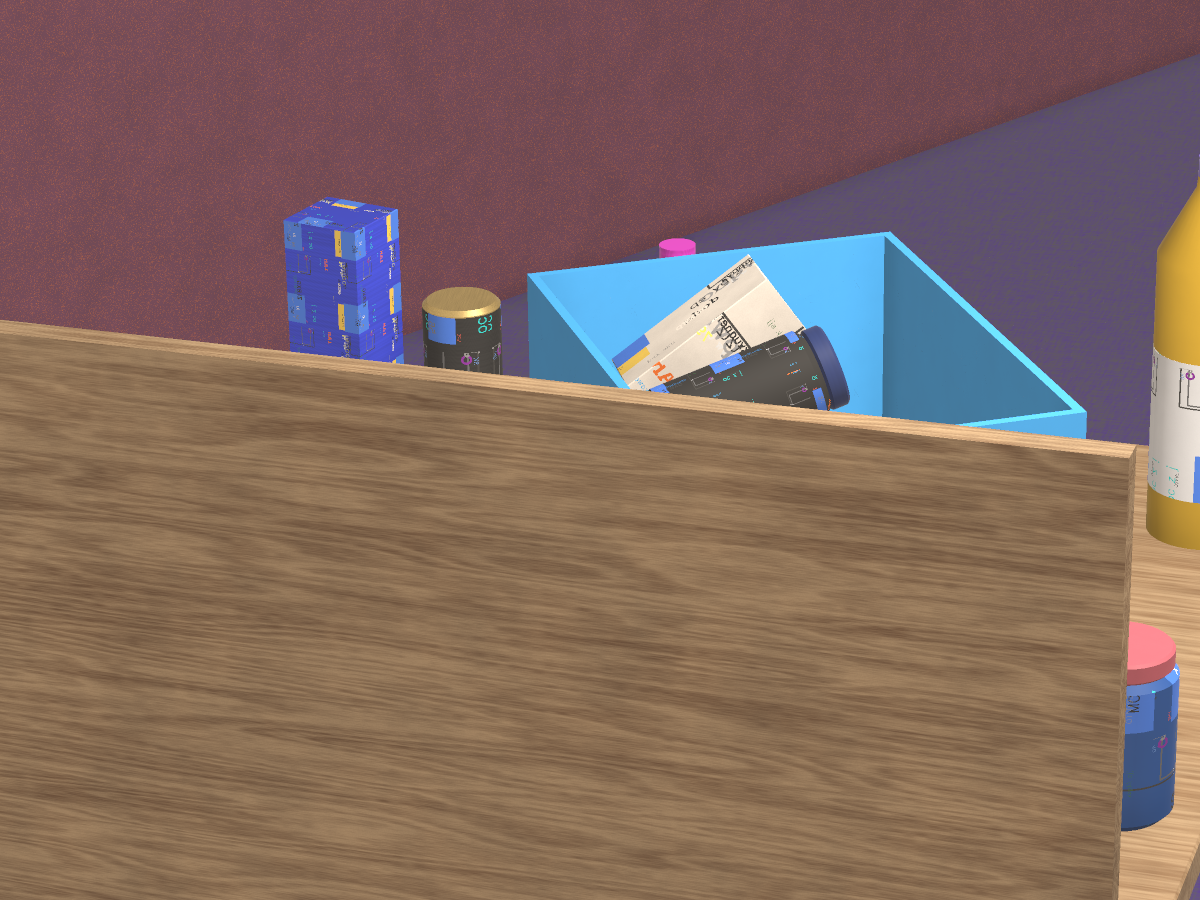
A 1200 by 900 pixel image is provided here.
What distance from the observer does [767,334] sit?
287.3 centimetres

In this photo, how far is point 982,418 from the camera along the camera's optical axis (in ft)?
9.520

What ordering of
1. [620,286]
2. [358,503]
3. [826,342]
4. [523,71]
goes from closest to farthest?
[358,503] < [826,342] < [620,286] < [523,71]

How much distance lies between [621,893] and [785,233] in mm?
4197

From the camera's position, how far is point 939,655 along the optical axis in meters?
2.191

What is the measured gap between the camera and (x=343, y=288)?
3185 mm

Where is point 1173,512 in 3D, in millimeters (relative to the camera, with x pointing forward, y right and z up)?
(3027, 450, -49)

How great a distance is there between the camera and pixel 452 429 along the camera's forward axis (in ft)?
7.342

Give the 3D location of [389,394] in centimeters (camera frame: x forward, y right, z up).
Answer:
(224.3, -12.2, 3.2)

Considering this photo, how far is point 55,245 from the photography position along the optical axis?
18.073 feet

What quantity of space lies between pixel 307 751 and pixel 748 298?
2.144 feet

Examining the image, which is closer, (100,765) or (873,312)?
(100,765)

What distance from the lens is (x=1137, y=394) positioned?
577.4 centimetres

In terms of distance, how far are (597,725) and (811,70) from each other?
438.1 cm

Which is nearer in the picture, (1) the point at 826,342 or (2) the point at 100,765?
(2) the point at 100,765

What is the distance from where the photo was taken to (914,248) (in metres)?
6.381

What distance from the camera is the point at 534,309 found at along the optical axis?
117.67 inches

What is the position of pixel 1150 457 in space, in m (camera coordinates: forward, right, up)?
(3.040, 0.434, -0.006)

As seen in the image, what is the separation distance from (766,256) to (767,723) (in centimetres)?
85.8

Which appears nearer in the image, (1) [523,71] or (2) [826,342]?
(2) [826,342]

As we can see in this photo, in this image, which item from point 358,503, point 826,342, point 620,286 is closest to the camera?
point 358,503

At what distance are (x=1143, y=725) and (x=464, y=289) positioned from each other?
88.7cm

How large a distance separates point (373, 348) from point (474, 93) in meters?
2.841
